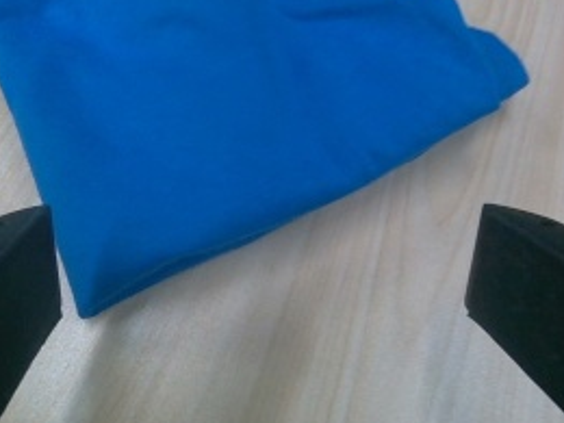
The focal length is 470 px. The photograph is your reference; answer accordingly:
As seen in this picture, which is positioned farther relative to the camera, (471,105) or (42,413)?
(471,105)

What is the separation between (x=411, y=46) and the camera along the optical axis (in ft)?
0.510

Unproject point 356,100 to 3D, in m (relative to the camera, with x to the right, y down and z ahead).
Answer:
(0.022, -0.034, 0.147)

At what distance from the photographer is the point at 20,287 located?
74 millimetres

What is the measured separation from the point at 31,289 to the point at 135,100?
0.247ft

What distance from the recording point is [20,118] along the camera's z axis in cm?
13.2

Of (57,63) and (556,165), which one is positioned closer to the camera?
(57,63)

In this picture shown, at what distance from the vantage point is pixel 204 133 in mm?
132

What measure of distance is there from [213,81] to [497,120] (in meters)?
0.106

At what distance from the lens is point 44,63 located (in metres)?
0.141

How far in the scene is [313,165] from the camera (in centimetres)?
13.4

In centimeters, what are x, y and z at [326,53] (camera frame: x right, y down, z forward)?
(1.4, -5.3, 15.8)

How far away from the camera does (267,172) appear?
13.0 cm

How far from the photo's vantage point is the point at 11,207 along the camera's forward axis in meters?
0.133

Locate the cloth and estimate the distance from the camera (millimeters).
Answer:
[222, 98], 138 millimeters

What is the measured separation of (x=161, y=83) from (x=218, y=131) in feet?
0.083

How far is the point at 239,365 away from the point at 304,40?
0.353 ft

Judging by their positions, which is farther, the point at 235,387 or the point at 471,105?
the point at 471,105
